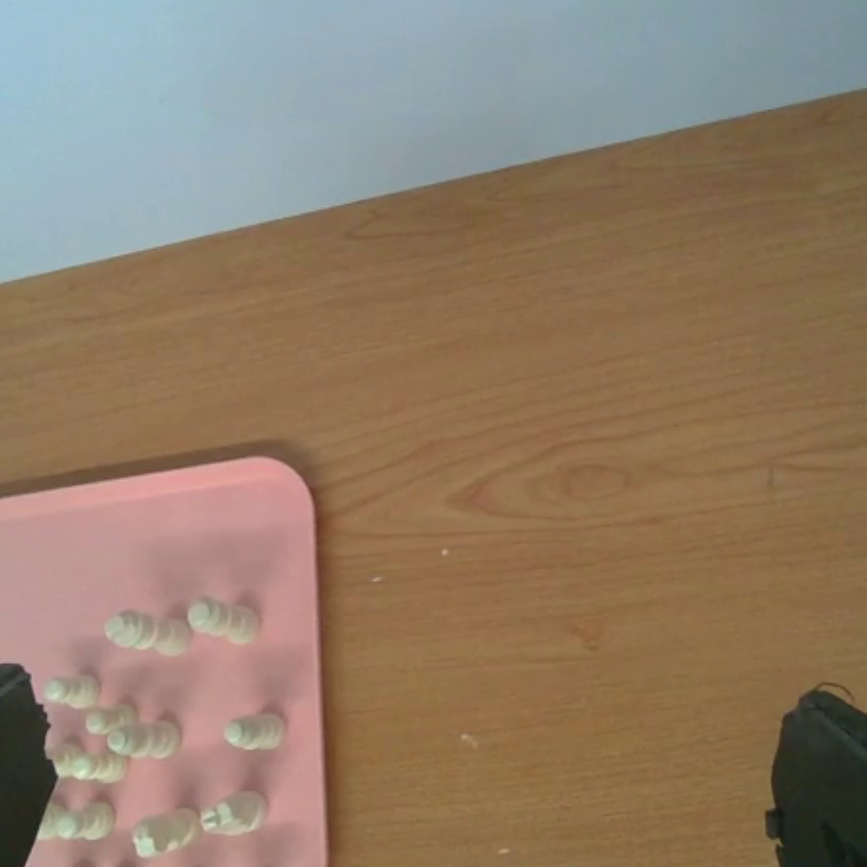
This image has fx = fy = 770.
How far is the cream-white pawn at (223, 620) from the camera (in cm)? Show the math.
Real size ≈ 3.5 cm
Opposite edges: (188, 611), (258, 630)
Size in pixels = sqrt((258 - 188)^2 + (630 - 611)^2) = 73 px
Distance from the camera = focal length * real size / size in pixels = 770 * 3.5 / 73 = 36.9 cm
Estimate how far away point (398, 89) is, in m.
0.377
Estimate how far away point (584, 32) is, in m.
0.353
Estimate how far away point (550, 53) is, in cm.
36.4
